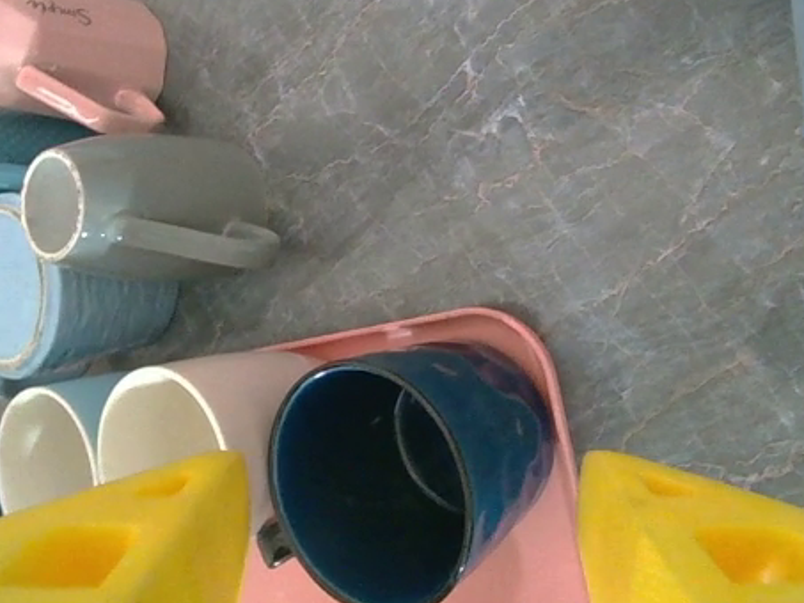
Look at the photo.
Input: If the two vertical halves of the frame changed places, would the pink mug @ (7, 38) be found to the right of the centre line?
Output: yes
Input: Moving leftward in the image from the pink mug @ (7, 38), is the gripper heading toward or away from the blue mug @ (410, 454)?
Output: away from
